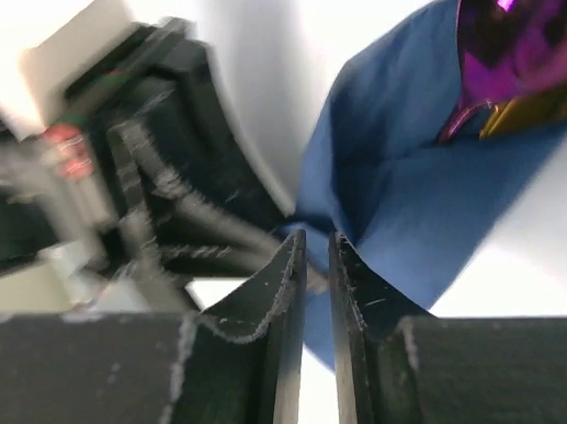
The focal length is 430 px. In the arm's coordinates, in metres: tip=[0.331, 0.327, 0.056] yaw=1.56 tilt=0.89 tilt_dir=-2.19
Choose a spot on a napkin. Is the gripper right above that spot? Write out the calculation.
Napkin: at (448, 197)
Where the gripper would land: (361, 215)
Gap right in the image: about 0.031 m
Gap up in the image: about 0.015 m
Image right, in the arm's axes = (cos(yaw), sin(yaw)) = (cos(1.56), sin(1.56)) = (0.011, 1.000)
Image up, in the arm's axes = (-sin(yaw), cos(yaw)) = (-1.000, 0.011)
Move = gap right * image right + gap up * image up = 0.031 * (0.011, 1.000) + 0.015 * (-1.000, 0.011) = (-0.015, 0.031) m
New position = tip + move = (0.331, 0.327) + (-0.015, 0.031) = (0.316, 0.358) m
Length of the move = sqrt((-0.015)^2 + 0.031^2) = 0.034 m
Lined up (within 0.02 m)? 0.034 >= 0.02, so no
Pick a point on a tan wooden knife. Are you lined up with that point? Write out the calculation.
Tan wooden knife: at (552, 107)
Where the gripper would land: (361, 215)
Gap right in the image: about 0.056 m
Gap up in the image: about 0.050 m
Image right, in the arm's axes = (cos(yaw), sin(yaw)) = (cos(1.56), sin(1.56)) = (0.011, 1.000)
Image up, in the arm's axes = (-sin(yaw), cos(yaw)) = (-1.000, 0.011)
Move = gap right * image right + gap up * image up = 0.056 * (0.011, 1.000) + 0.050 * (-1.000, 0.011) = (-0.049, 0.057) m
New position = tip + move = (0.331, 0.327) + (-0.049, 0.057) = (0.282, 0.384) m
Length of the move = sqrt((-0.049)^2 + 0.057^2) = 0.075 m
Lined up (within 0.02 m)? 0.075 >= 0.02, so no
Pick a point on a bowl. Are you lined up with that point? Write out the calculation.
Bowl: at (535, 0)
Where the gripper would land: (361, 215)
Gap right in the image: about 0.052 m
Gap up in the image: about 0.076 m
Image right, in the arm's axes = (cos(yaw), sin(yaw)) = (cos(1.56), sin(1.56)) = (0.011, 1.000)
Image up, in the arm's axes = (-sin(yaw), cos(yaw)) = (-1.000, 0.011)
Move = gap right * image right + gap up * image up = 0.052 * (0.011, 1.000) + 0.076 * (-1.000, 0.011) = (-0.075, 0.053) m
New position = tip + move = (0.331, 0.327) + (-0.075, 0.053) = (0.256, 0.380) m
Length of the move = sqrt((-0.075)^2 + 0.053^2) = 0.092 m
Lined up (within 0.02 m)? 0.092 >= 0.02, so no
